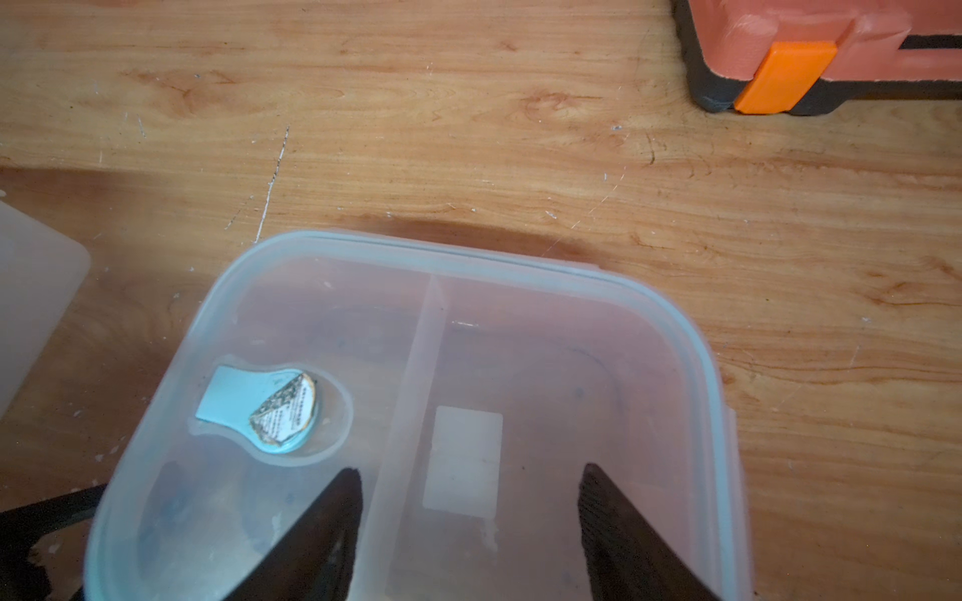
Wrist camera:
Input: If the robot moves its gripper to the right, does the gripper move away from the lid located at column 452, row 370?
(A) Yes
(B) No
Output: A
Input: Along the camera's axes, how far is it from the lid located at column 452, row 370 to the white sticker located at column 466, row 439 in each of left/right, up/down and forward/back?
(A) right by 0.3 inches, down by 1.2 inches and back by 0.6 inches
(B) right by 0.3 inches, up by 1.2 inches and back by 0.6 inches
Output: A
